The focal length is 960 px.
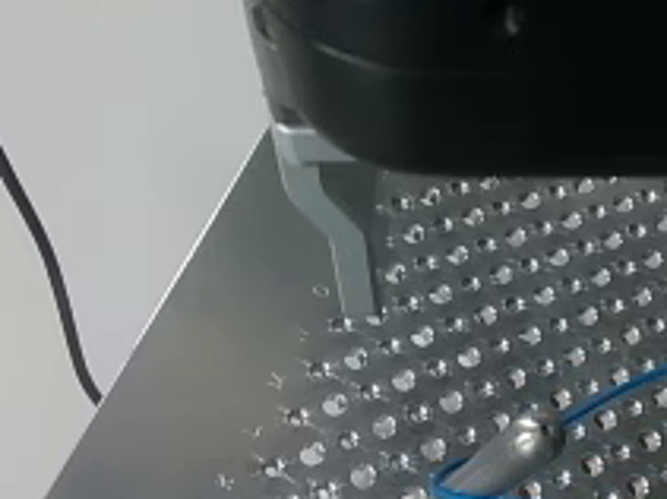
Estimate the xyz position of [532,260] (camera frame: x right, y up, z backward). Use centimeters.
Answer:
(8.3, -0.5, -39.6)

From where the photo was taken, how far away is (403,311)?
1.235 ft

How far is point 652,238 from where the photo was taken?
409 mm

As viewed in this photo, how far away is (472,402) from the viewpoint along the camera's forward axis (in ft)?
1.192

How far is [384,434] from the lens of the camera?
355 millimetres

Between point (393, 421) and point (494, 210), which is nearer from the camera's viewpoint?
point (393, 421)

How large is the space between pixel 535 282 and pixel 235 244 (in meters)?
0.122

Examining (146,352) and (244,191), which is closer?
(146,352)

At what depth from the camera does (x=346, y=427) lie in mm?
353

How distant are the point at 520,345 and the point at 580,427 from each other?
0.040 metres

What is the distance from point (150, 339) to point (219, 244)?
4.5 centimetres

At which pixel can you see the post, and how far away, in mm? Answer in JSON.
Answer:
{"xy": [513, 456], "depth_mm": 201}

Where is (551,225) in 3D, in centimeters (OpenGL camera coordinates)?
(9.3, 1.0, -40.4)

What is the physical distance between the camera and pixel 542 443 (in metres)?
0.195

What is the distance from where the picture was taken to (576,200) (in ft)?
1.347

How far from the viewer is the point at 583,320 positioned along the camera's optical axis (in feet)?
1.279

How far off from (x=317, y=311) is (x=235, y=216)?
5.0cm

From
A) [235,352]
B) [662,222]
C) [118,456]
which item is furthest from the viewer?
[662,222]
